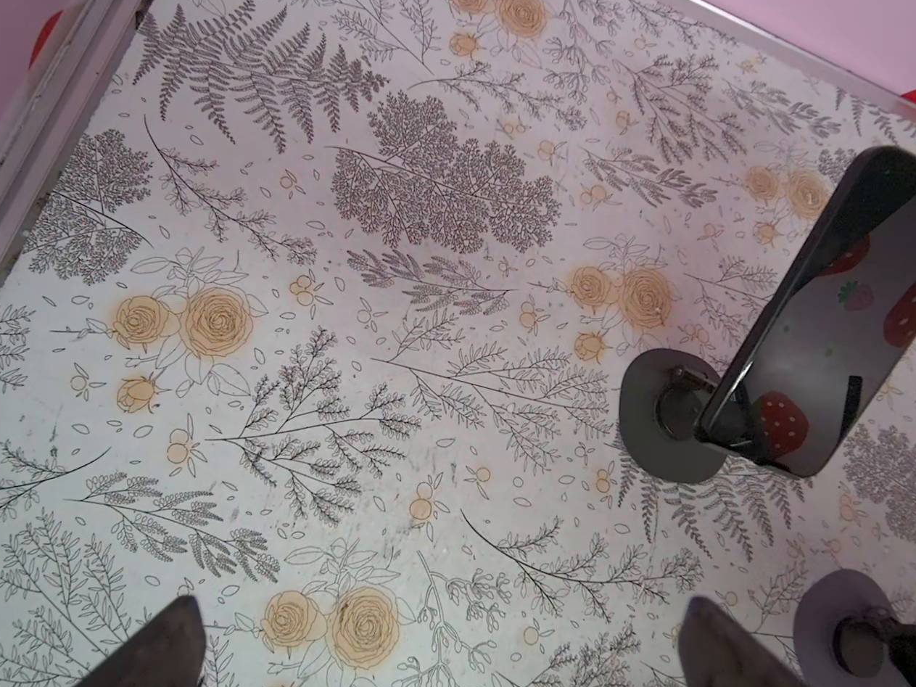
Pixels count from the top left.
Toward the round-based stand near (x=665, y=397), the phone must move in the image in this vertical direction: down.
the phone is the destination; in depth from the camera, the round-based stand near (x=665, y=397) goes closer
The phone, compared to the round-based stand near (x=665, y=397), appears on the right side in the image.
